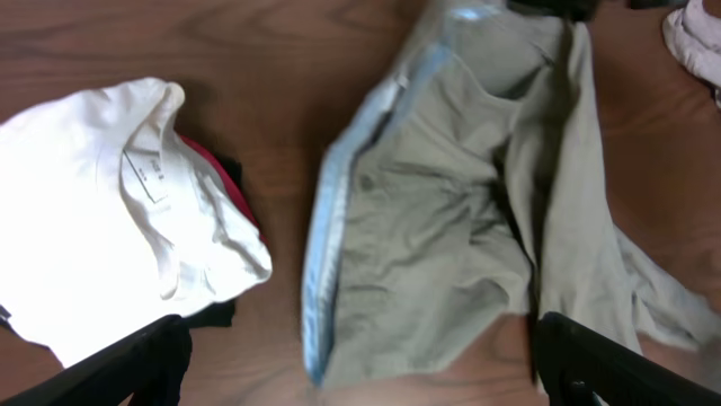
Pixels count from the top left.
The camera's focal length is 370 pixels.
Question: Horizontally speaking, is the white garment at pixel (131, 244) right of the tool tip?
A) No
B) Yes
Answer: A

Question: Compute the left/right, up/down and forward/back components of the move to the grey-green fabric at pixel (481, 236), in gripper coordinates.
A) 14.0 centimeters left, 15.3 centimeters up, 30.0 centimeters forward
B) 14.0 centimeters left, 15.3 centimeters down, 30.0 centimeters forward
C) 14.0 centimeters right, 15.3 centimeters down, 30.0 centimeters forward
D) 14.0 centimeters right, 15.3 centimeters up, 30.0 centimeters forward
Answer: C

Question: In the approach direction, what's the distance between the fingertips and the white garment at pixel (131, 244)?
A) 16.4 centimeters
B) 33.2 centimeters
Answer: A

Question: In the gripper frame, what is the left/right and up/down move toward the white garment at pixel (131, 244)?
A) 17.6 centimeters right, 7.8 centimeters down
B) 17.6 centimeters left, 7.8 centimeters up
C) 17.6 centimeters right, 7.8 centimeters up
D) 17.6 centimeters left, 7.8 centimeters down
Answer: D

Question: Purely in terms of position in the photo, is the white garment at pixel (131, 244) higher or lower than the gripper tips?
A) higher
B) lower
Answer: A

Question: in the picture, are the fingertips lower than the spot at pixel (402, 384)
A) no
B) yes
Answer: A

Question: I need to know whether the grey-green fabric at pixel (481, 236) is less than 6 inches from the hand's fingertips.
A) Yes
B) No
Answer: B

